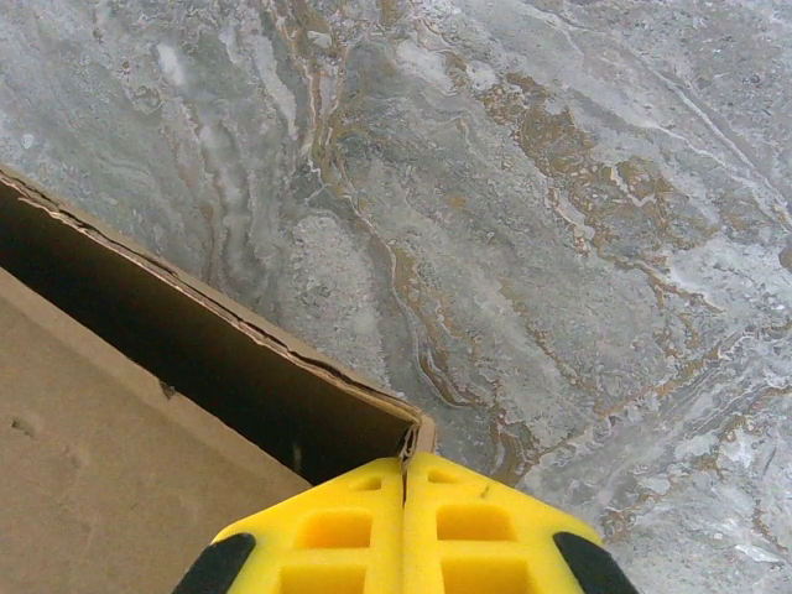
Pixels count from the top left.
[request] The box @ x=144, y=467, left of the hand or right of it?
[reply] left
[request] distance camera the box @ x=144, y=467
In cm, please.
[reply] 11.0
